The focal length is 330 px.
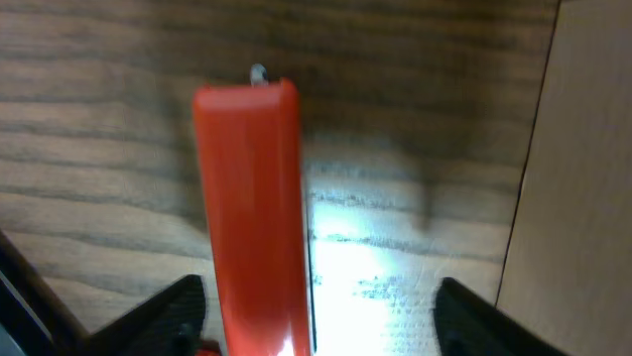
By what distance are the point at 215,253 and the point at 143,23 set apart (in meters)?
0.06

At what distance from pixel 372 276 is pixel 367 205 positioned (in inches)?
1.11

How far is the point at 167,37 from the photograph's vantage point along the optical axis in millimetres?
88

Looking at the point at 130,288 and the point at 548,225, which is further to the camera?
the point at 130,288

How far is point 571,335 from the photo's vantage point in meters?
0.09

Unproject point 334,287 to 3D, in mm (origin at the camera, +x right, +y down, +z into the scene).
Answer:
(7, 39, 117)

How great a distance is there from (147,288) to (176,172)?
48 mm

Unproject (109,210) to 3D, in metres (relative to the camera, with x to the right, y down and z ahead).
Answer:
(-0.067, 0.011, 0.106)

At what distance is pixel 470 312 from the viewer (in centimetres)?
7.3

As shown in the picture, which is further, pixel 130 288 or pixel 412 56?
pixel 130 288

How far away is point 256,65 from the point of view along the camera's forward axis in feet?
0.30

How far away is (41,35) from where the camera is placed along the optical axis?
0.09 metres

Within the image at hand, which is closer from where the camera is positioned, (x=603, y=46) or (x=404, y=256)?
(x=603, y=46)

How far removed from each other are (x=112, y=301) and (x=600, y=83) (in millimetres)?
164

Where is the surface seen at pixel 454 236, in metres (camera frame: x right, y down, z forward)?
(0.047, 0.020, 0.110)

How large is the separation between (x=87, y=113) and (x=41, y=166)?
0.03m

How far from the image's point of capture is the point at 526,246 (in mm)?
104

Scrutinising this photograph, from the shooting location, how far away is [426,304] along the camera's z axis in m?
0.12

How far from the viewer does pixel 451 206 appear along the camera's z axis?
106mm

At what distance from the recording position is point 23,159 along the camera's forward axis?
10.0cm

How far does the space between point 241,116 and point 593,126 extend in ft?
0.28
